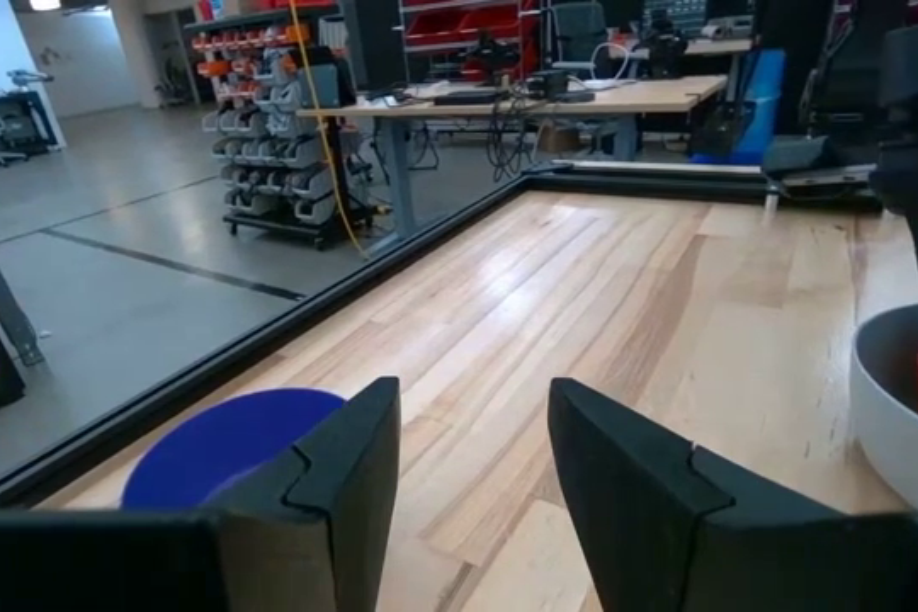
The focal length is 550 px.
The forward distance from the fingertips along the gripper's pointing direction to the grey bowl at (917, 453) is 9.6 centimetres.
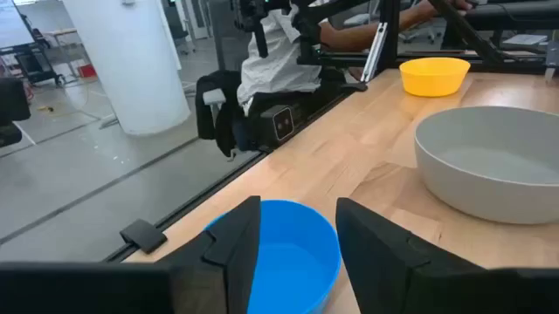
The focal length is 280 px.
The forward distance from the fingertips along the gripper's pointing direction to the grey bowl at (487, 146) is 23.4 centimetres.
